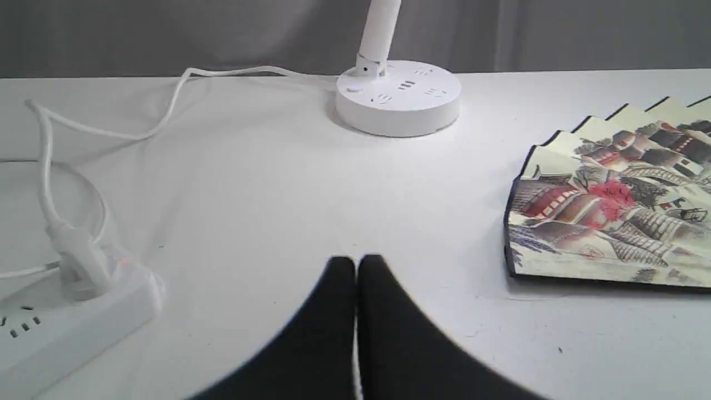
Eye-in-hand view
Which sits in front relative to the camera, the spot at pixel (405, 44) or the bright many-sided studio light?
I can't answer that: there isn't a bright many-sided studio light in the photo.
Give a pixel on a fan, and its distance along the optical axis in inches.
(610, 206), 16.8 inches
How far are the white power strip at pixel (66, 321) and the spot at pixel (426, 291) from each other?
Somewhere around 9.0 inches.
